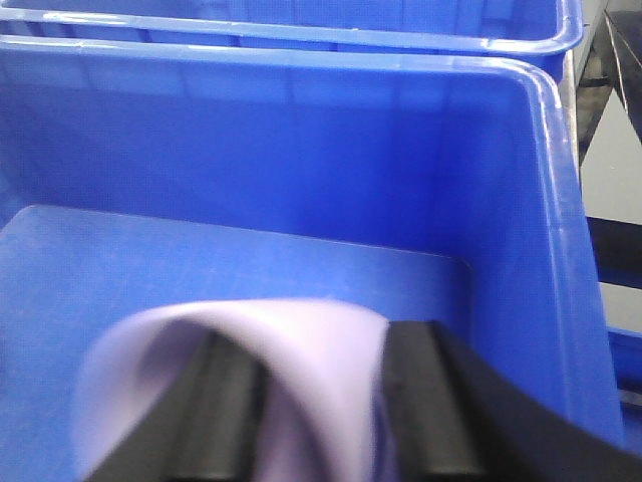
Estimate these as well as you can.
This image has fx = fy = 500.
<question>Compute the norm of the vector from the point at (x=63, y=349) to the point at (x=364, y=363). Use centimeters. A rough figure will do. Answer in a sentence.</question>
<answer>distance from the point at (x=63, y=349) to the point at (x=364, y=363) is roughly 32 cm</answer>
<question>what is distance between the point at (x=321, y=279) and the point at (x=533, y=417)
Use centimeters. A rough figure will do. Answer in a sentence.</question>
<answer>As the crow flies, the point at (x=321, y=279) to the point at (x=533, y=417) is 30 cm.</answer>
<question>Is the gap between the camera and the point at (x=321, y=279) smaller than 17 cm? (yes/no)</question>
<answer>No</answer>
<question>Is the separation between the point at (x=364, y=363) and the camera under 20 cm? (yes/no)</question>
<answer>Yes</answer>
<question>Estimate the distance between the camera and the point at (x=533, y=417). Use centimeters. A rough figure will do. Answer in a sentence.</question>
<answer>The point at (x=533, y=417) appears at a camera distance of 7 cm.</answer>
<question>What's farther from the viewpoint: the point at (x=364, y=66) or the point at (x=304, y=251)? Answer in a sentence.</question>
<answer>Of the point at (x=364, y=66) and the point at (x=304, y=251), the one sitting further away is the point at (x=304, y=251).</answer>
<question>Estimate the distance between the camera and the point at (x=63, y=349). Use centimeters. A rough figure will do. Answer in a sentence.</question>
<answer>In this image, the depth of the point at (x=63, y=349) is roughly 35 cm.</answer>
